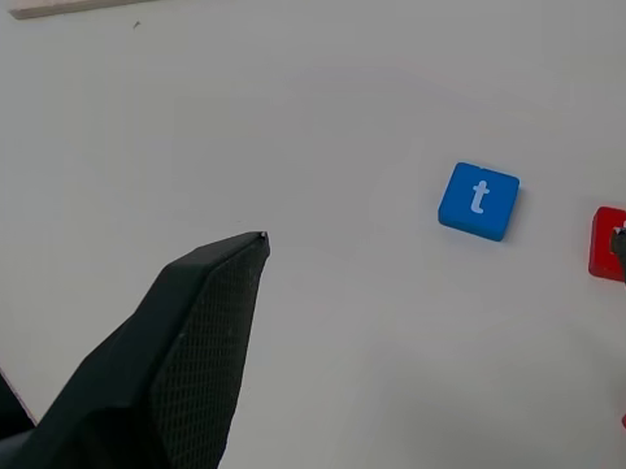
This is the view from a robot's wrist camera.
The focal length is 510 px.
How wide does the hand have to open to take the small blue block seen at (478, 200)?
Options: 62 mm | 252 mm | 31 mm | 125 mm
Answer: 31 mm
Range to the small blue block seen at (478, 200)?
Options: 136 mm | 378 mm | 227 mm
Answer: 227 mm
